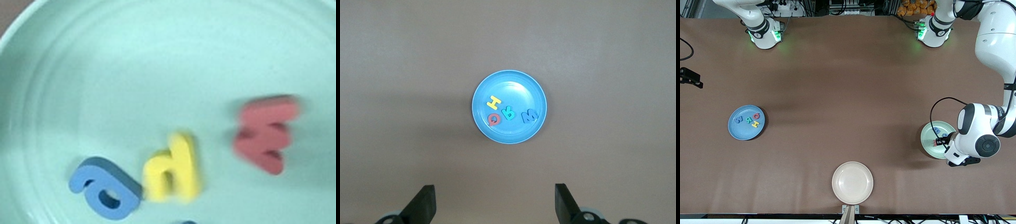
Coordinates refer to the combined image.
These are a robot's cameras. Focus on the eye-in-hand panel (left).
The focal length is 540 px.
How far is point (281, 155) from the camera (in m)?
0.241
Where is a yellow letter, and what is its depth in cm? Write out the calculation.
Location: (175, 167)
Edge pixels: (143, 167), (197, 167)
Size in pixels = 197 - 143 = 54 px
Actual size ≈ 2.5 cm
Distance = focal length · actual size / size in pixels = 540 · 2.5 / 54 = 25.0 cm
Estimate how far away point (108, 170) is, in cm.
25.3
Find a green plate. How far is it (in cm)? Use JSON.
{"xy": [170, 35], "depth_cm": 22.8}
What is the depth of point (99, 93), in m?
0.244
